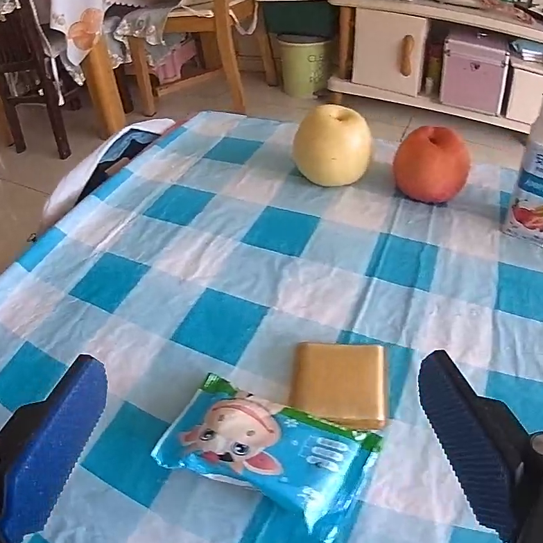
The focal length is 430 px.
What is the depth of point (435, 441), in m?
0.228
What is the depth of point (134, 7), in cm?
138.7
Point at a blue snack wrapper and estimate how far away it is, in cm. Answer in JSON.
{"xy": [271, 444], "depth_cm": 21.7}
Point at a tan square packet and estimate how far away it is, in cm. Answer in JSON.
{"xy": [338, 385], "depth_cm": 25.7}
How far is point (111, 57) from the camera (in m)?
1.457
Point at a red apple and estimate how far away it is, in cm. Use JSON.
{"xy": [432, 164], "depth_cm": 36.5}
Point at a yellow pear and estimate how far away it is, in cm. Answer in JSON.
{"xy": [331, 145], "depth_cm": 38.8}
